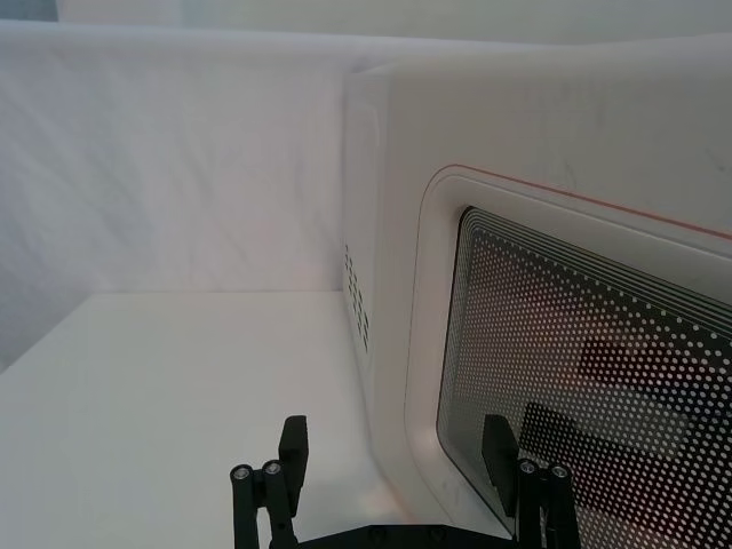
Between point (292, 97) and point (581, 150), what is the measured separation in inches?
16.31

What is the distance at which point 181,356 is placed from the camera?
17.17 inches

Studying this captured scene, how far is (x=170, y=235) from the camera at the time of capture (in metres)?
0.534

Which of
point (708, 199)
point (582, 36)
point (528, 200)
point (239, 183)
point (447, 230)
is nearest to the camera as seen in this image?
point (708, 199)

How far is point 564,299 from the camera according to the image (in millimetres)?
149

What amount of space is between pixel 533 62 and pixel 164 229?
489 mm

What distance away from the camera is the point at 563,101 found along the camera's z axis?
12.6cm

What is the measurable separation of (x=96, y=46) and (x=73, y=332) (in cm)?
29.1

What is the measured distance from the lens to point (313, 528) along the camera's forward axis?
0.280 m

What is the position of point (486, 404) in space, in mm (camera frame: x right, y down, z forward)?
(51, 57, 200)

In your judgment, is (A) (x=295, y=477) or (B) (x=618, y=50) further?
(A) (x=295, y=477)

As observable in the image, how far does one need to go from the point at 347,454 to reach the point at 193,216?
0.335 meters

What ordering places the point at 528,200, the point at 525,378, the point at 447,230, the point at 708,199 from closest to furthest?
1. the point at 708,199
2. the point at 528,200
3. the point at 525,378
4. the point at 447,230

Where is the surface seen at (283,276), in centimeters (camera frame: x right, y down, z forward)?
(-10.8, 0.2, 56.7)

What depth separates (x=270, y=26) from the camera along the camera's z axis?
562mm

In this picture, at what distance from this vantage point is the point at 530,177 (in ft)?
0.468

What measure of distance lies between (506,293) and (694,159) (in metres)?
0.087

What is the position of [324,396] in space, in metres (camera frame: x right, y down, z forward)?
(-0.040, 0.106, 0.394)

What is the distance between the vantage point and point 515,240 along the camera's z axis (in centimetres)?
16.5

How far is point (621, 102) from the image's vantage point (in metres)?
0.110

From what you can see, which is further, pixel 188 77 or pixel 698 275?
pixel 188 77

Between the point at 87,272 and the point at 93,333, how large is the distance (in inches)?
4.52

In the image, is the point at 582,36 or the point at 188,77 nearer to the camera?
the point at 188,77
